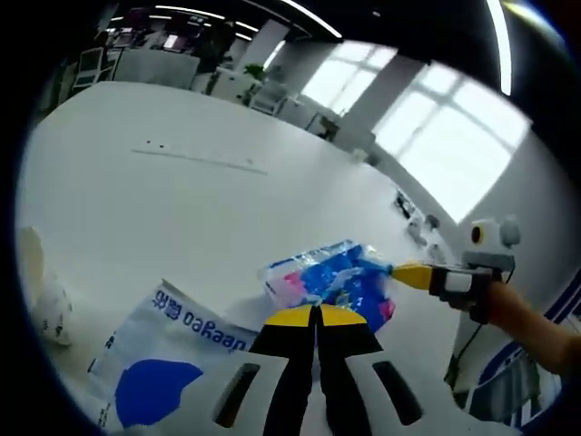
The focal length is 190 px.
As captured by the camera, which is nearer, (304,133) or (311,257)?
(311,257)

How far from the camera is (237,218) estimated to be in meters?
0.26

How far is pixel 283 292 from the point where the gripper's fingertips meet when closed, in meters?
0.03

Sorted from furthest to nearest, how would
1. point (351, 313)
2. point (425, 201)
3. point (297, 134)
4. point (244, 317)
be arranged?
point (425, 201), point (297, 134), point (244, 317), point (351, 313)

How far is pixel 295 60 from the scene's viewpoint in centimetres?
347.6

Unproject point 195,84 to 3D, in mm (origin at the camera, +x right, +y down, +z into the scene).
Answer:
(-1388, -1702, 1584)

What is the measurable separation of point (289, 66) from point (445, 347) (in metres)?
5.43

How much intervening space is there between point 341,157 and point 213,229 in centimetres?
89.6

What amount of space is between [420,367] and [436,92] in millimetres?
2867

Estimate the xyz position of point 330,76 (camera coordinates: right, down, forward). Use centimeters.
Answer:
(41.6, -281.1, 287.7)

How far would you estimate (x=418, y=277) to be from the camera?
0.18 meters

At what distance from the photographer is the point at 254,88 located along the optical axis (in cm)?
234.1

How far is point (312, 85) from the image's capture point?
124.46 inches

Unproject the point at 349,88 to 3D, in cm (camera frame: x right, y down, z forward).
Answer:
(69.0, -229.1, 262.3)

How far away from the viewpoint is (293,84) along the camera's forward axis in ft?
11.33

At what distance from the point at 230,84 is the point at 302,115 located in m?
1.29

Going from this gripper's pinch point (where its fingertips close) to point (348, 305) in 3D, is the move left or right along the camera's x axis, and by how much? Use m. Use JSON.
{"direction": "right", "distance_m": 0.037}

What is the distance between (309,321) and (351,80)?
362.3 cm

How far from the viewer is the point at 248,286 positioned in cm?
19.4

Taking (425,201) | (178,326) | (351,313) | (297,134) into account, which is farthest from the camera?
(425,201)

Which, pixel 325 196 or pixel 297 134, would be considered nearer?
pixel 325 196

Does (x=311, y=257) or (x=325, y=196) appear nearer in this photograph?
(x=311, y=257)

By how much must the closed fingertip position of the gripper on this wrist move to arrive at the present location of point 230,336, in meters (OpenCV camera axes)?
(-0.061, 0.040, 0.003)

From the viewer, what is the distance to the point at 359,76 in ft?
8.10

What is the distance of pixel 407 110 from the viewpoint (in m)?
2.01

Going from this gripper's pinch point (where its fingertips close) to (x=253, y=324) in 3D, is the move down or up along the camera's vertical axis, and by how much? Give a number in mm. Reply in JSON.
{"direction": "down", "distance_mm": 48}

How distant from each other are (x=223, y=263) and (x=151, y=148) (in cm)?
25.8
